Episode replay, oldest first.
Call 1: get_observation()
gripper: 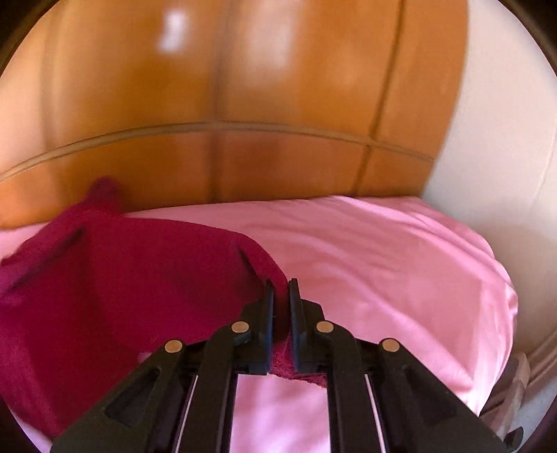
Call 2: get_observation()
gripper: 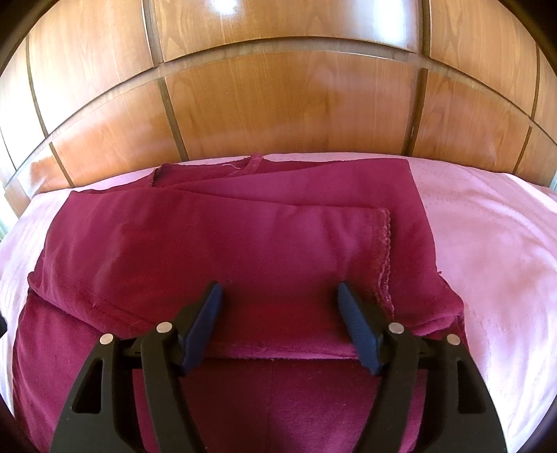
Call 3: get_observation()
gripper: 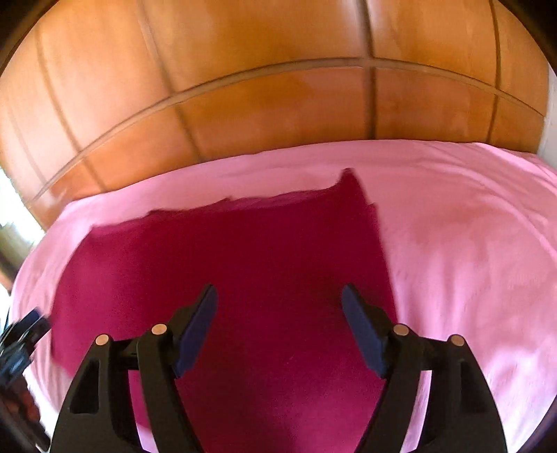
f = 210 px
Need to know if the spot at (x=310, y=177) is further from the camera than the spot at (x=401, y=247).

yes

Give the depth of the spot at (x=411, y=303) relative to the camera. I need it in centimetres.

13.4 cm

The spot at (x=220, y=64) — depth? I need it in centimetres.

27.4 cm

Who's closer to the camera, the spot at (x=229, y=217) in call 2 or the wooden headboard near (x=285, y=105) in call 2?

the spot at (x=229, y=217) in call 2

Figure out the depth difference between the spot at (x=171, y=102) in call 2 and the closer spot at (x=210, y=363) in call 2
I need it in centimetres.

15.0 cm

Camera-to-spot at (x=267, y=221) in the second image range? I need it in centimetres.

15.2 cm

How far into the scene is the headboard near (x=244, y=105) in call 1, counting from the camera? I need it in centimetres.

34.7 cm

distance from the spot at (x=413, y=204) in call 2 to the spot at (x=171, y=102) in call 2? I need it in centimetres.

33.2 cm

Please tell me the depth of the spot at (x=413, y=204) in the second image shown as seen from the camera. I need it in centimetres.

14.4 cm

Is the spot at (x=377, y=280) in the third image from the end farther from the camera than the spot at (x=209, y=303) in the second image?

yes

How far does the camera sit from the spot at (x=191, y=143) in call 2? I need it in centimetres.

30.4 cm

